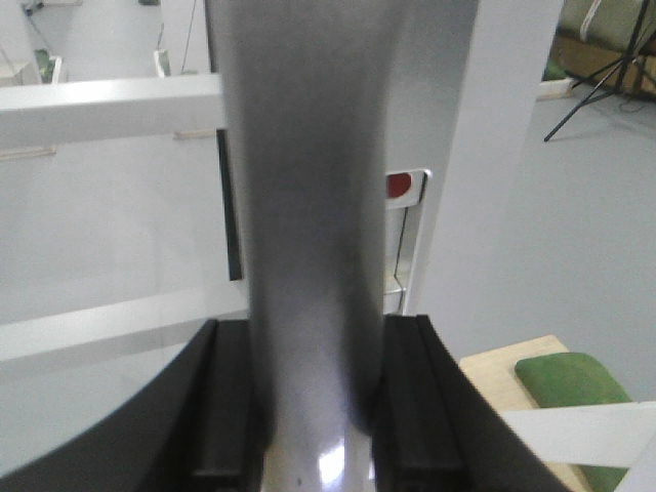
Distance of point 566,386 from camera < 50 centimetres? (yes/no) No
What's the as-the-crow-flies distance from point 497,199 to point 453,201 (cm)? 2.5 centimetres
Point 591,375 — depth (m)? 1.176 metres
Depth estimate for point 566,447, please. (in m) 0.761 metres
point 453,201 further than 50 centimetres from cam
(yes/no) No
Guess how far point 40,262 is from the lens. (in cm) 159.3 centimetres
